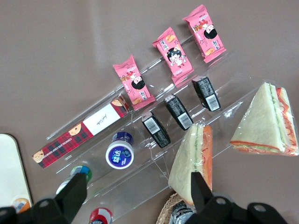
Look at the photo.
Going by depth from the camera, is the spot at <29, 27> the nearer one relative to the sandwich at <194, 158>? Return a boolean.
False
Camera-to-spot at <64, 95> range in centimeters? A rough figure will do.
About 49 centimeters.
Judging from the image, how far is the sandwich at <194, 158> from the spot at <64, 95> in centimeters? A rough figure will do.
About 38 centimeters.
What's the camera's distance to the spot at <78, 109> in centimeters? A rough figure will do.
About 50 centimeters.
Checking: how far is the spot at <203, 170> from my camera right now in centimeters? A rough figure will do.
About 31 centimeters.
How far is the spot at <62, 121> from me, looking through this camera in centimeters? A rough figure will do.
About 50 centimeters.
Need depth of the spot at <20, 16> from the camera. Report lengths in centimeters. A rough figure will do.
About 45 centimeters.
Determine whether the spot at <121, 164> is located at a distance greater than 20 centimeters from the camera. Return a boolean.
True
